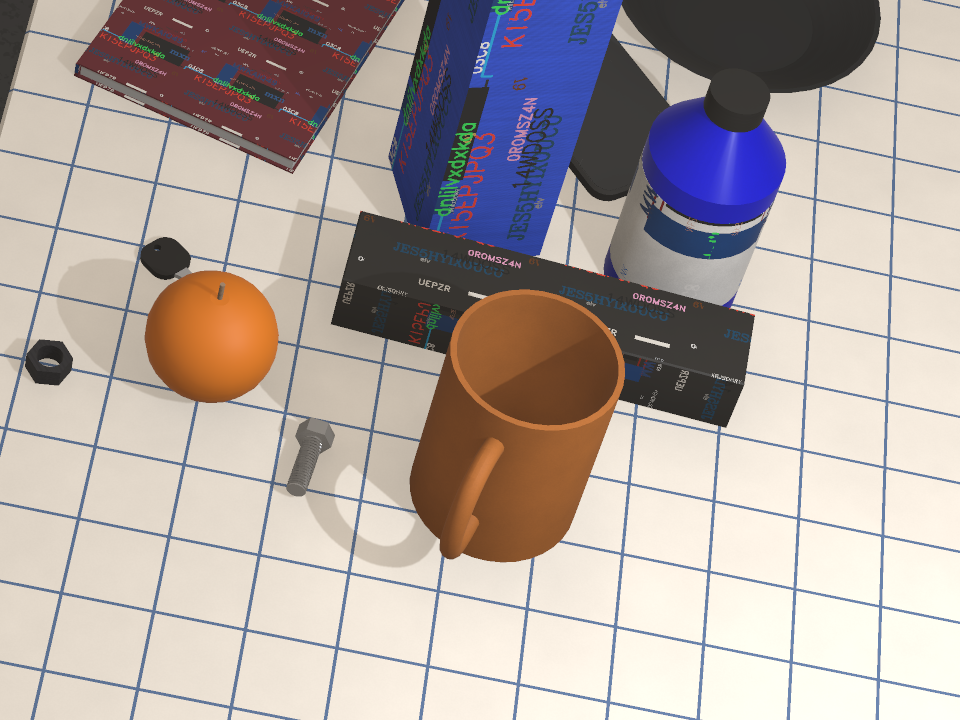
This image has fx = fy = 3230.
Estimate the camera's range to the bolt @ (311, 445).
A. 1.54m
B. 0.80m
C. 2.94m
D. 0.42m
A
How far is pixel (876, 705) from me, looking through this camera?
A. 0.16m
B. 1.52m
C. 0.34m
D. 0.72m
B
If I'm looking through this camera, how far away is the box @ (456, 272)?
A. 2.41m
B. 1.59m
B
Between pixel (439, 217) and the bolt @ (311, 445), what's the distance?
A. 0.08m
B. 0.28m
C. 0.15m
C
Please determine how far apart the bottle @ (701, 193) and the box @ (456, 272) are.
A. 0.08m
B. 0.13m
B
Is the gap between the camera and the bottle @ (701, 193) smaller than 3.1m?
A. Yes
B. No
A
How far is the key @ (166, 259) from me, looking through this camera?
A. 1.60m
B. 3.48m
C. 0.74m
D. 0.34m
A
